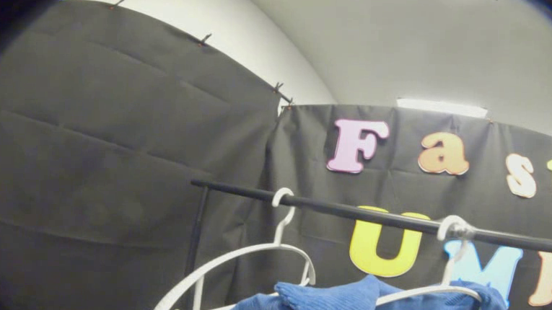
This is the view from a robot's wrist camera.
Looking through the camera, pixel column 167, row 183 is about 33.3 in away.
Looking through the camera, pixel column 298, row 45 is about 100.9 in away.
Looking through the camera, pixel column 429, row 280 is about 23.8 in away.
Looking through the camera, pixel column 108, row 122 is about 27.3 in away.
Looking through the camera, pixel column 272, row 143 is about 52.1 in away.
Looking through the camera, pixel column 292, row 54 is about 92.1 in away.
